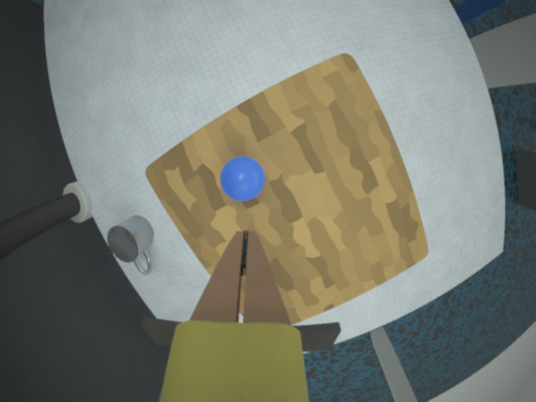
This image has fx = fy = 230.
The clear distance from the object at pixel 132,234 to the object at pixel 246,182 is 0.175 m.
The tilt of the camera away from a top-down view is 15°.
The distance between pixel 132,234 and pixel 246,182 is 0.218 m.
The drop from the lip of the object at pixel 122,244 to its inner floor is 0.057 m.
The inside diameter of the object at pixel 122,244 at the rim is 0.069 m.
